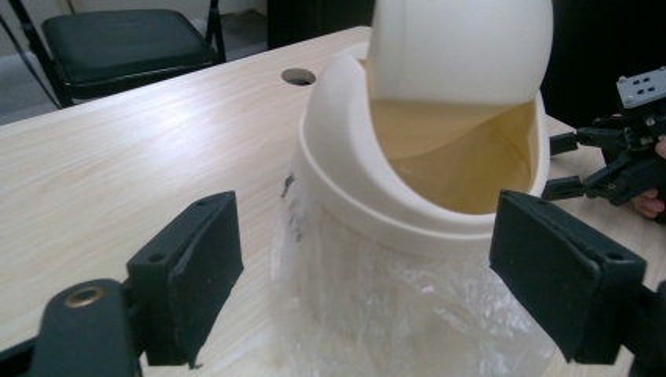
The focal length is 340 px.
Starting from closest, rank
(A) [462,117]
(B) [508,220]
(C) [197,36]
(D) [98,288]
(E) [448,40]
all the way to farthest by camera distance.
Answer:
(D) [98,288]
(B) [508,220]
(E) [448,40]
(A) [462,117]
(C) [197,36]

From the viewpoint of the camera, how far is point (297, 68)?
49.9 cm

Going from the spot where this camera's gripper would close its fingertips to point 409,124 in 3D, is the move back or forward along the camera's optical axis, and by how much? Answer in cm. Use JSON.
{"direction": "forward", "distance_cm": 5.2}

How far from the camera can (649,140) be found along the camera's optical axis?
316 mm

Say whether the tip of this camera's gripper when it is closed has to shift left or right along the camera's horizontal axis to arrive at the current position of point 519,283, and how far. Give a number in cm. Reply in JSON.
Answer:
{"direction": "right", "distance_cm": 3.7}

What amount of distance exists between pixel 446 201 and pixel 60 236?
29.9 cm

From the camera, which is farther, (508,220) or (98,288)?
(508,220)

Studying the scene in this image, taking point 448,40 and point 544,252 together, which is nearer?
point 544,252

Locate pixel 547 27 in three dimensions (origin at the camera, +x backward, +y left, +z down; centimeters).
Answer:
(-14.9, -9.4, -7.1)

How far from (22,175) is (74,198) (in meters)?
0.058

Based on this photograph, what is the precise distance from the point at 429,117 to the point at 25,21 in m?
0.979

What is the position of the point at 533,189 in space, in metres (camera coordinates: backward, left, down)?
(-0.173, -0.102, 0.000)

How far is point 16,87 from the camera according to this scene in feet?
4.359

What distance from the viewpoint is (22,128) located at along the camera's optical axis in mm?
342

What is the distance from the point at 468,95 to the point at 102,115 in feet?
1.269

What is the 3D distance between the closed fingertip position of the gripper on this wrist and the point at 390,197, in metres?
0.034

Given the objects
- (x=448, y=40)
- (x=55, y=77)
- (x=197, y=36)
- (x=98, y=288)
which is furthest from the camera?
(x=197, y=36)

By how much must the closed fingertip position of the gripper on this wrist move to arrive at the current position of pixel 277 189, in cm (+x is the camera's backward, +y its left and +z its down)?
(-21.9, 6.4, -0.7)

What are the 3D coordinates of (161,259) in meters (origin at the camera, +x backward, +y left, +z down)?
(-0.066, 0.034, 0.014)

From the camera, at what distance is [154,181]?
0.318 metres

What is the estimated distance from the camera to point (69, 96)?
0.831 metres

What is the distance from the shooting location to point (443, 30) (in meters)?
0.129

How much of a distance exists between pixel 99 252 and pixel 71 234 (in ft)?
0.101

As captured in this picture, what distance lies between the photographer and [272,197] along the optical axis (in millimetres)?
325

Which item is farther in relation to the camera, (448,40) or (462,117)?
(462,117)

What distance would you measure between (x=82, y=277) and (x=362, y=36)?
21.37 inches

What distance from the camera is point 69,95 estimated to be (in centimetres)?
82.1
